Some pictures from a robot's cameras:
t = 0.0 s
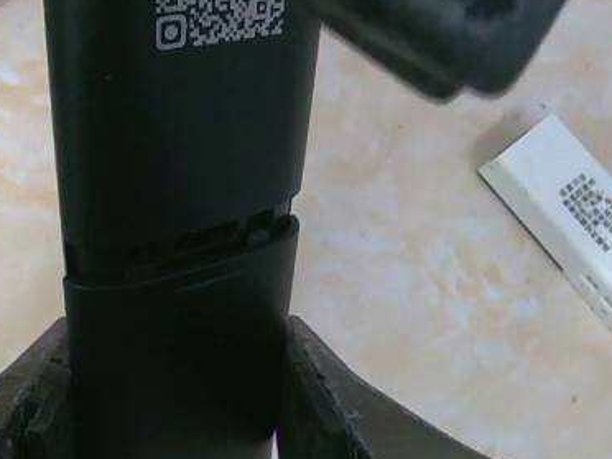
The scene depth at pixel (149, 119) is 9.1 centimetres.
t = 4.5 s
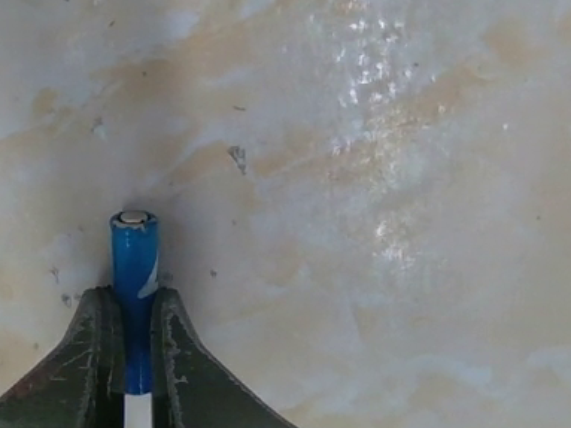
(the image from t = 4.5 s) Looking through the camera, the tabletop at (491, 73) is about 14.0 centimetres away.
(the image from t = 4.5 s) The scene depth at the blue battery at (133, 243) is 13.4 centimetres.
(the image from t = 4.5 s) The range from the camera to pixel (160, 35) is 12.8 centimetres.
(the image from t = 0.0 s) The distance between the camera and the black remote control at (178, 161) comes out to 9.7 centimetres.
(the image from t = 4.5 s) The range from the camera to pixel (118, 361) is 9.6 centimetres.
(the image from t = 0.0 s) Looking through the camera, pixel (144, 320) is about 10.3 centimetres away.
